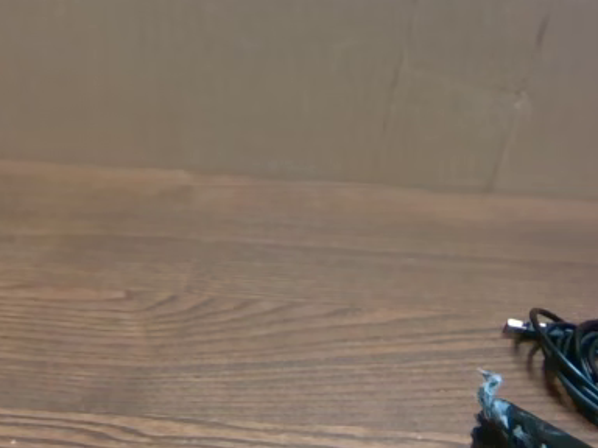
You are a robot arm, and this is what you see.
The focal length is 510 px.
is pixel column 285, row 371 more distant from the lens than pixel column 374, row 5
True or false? false
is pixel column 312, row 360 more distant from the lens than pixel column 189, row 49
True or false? false
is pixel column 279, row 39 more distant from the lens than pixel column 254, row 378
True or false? true
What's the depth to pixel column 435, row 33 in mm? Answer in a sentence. Along the camera's viewing axis, pixel column 435, row 33 is 571 mm out.
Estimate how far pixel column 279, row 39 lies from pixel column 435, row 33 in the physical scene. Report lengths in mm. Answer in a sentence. The 3D distance between pixel column 435, row 33 and pixel column 279, row 39 comes to 167 mm.
